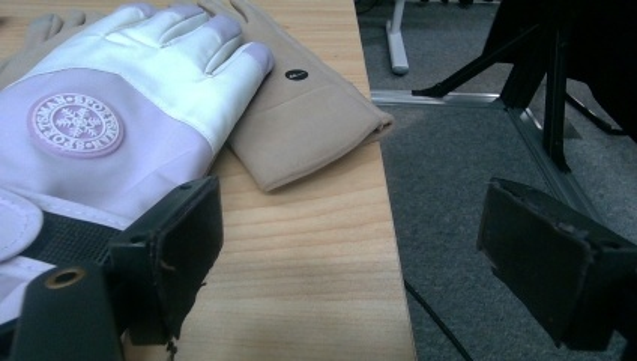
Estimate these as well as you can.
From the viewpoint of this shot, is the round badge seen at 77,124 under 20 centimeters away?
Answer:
yes
